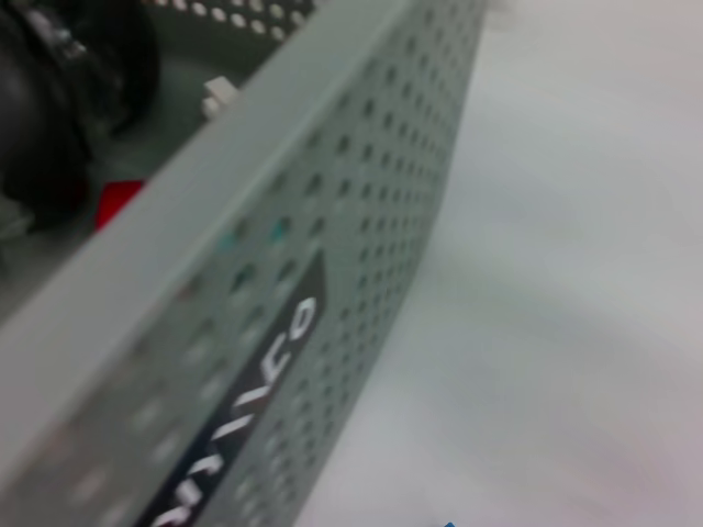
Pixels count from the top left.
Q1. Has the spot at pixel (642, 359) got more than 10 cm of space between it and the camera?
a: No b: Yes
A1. b: Yes

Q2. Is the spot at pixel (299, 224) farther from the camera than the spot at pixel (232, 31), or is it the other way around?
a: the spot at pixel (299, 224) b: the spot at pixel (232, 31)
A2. b: the spot at pixel (232, 31)

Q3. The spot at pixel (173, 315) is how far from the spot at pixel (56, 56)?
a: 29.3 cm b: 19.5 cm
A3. b: 19.5 cm

